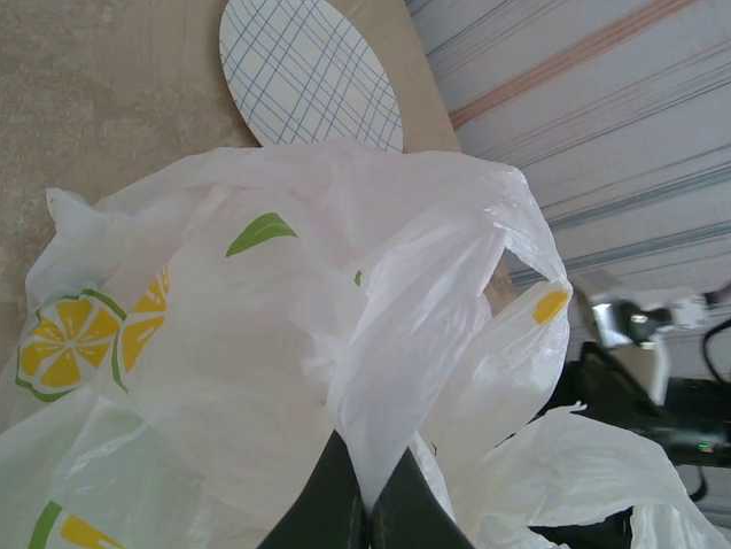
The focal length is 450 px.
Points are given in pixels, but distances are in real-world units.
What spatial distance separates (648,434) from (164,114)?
16.42 inches

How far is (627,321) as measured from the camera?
0.880 feet

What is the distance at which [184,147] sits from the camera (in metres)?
0.37

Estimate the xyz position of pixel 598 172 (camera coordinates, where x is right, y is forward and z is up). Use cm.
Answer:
(34.6, 66.2, 15.1)

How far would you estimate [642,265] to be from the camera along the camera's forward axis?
66.8cm

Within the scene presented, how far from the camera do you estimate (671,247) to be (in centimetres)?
63.6

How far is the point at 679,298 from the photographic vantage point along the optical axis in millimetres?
257

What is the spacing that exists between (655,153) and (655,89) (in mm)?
84

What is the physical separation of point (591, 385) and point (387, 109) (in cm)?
41.2

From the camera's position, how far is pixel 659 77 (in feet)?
1.91

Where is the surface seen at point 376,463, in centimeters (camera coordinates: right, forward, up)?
(0.2, 7.0, -2.9)

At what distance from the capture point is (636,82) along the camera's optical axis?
598mm

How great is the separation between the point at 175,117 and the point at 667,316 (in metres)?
0.38

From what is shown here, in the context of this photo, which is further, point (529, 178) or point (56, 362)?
point (529, 178)

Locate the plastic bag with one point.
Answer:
(263, 332)

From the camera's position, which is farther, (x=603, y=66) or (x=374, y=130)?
(x=603, y=66)

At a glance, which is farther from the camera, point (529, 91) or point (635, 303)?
point (529, 91)

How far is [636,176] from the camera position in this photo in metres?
0.63
